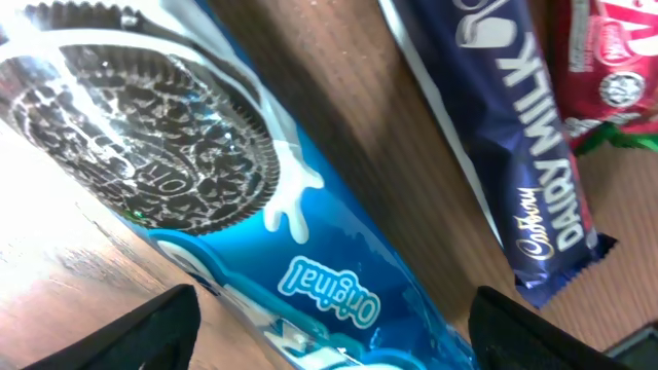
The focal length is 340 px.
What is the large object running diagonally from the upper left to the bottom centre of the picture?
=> It is a shiny packet of biscuits with a dark cookie pictured on it.
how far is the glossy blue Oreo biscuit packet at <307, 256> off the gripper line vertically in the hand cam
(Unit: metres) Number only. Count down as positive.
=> -0.03
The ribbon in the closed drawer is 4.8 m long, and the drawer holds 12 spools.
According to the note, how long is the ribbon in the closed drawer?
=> 4.8 m
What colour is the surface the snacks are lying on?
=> Brown
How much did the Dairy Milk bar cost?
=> Can't tell from the photo
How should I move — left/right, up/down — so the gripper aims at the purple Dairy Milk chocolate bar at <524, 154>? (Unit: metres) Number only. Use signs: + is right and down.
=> [0.05, -0.04]
